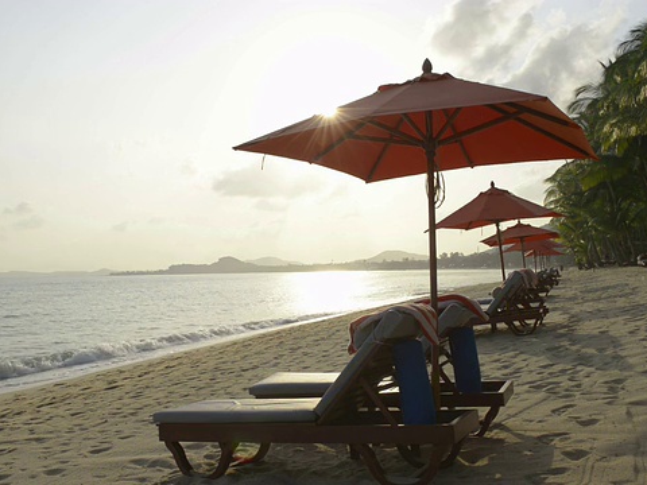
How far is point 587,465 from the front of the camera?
143 inches

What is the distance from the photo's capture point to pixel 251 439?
144 inches

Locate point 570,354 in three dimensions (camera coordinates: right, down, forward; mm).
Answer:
(2872, 1309, 7424)

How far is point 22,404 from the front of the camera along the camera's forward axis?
8507 millimetres

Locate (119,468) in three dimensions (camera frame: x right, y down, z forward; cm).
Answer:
(-148, 163, 447)

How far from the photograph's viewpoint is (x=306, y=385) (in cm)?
444

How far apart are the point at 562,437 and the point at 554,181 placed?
57200mm

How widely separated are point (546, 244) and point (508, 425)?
89.1 ft

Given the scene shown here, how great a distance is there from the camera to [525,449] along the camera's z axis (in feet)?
13.3

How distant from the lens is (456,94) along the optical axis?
364 centimetres

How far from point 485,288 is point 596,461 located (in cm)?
3241

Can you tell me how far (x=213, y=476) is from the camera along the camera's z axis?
12.9 ft

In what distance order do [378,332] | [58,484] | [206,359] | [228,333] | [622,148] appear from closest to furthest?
[378,332], [58,484], [206,359], [228,333], [622,148]

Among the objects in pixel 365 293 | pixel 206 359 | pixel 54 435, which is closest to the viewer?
pixel 54 435

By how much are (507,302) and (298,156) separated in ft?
20.2

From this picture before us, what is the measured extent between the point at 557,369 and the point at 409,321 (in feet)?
12.9

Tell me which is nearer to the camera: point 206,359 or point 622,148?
point 206,359

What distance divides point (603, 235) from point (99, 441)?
55.3m

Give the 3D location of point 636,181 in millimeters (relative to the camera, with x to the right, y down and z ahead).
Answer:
(20338, -3988, 41670)

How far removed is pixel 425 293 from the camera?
5226cm

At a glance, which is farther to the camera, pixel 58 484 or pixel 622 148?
pixel 622 148

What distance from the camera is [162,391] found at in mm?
8475

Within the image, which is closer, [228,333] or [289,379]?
[289,379]
